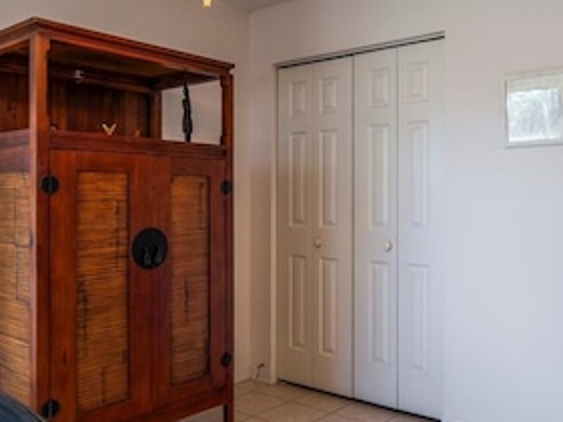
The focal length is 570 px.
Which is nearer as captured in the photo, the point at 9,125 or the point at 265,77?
the point at 9,125

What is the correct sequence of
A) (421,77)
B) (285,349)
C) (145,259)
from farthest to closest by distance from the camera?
(285,349)
(421,77)
(145,259)

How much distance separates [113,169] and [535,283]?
1.96m

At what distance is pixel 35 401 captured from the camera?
2185 millimetres

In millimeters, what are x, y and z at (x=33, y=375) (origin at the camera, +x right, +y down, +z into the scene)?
(-905, 608, 2204)

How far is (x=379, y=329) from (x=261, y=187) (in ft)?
4.05

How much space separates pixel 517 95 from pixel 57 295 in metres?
2.19

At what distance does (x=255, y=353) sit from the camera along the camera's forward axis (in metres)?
3.87

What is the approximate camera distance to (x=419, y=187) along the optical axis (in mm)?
3126

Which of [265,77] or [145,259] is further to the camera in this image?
[265,77]

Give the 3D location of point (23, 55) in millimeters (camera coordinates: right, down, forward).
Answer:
(-1124, -689, 2637)

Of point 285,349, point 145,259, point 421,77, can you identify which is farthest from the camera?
point 285,349

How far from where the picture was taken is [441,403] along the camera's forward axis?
9.95 ft

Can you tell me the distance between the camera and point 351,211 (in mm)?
3425

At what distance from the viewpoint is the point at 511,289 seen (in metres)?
2.68

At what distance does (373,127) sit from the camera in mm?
3309

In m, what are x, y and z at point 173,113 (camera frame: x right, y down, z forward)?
(-0.60, -0.56, 3.35)

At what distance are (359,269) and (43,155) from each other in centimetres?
188

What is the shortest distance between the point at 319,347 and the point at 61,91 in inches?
81.8

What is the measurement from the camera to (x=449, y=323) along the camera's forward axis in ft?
9.56

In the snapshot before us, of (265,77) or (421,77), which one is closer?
(421,77)

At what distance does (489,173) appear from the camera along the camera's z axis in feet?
9.03

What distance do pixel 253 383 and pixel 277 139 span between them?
5.34 feet
